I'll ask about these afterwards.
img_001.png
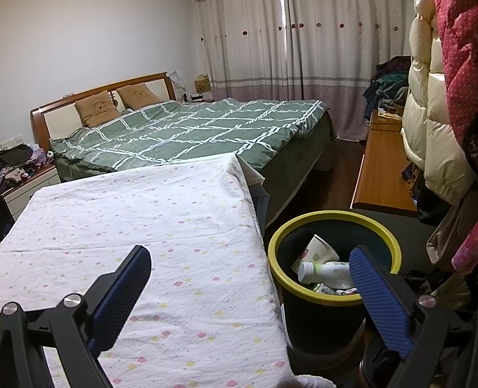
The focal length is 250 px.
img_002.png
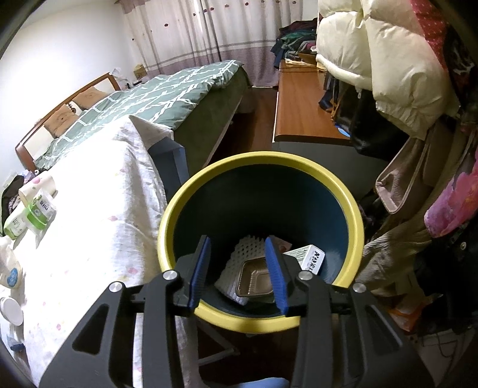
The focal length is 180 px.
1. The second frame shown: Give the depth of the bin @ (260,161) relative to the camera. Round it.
27 cm
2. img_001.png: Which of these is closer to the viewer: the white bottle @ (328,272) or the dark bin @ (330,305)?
The dark bin
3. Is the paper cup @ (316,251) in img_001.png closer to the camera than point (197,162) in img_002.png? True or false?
True
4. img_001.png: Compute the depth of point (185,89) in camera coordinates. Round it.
346 cm
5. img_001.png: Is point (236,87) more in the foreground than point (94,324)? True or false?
False
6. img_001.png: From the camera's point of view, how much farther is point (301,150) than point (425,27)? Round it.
128 cm
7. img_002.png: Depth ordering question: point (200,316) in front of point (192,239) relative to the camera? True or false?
True
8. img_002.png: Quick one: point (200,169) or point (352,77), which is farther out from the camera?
Point (200,169)
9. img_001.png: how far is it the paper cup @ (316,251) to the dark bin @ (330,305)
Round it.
16 cm
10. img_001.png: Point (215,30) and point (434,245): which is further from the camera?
Point (215,30)
